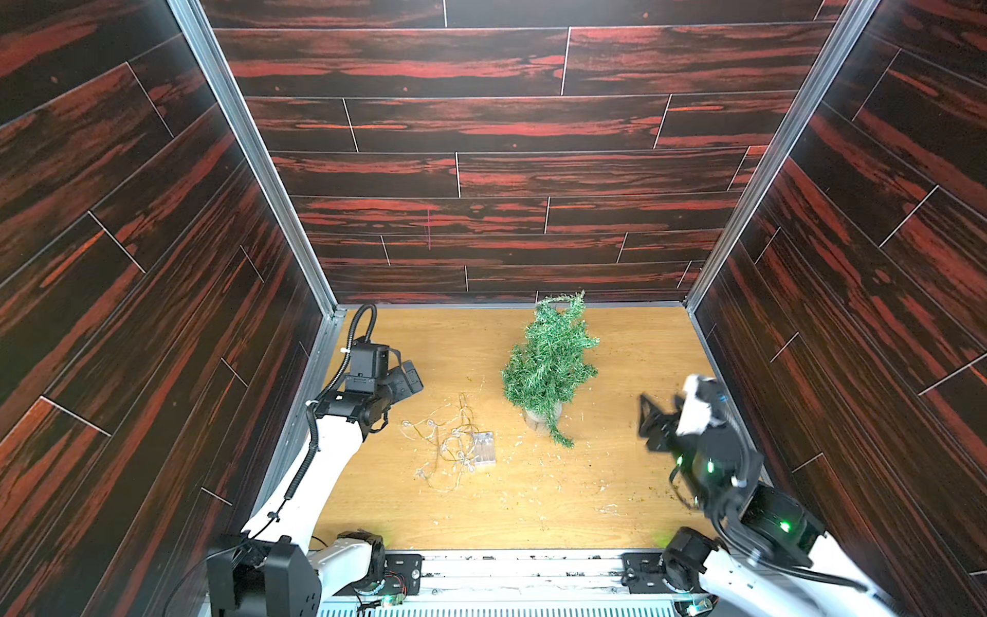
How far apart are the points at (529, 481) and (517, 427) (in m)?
0.138
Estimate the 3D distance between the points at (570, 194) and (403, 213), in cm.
43.1
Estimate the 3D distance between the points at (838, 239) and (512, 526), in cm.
86.1
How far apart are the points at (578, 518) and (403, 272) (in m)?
0.814
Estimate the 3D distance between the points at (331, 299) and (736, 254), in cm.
121.4
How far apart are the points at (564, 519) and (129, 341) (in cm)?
84.8
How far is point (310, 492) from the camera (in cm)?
45.3
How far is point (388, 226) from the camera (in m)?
1.011
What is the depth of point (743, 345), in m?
1.004
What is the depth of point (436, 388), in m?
1.041
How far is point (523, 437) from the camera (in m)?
0.940
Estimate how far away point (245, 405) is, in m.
0.850
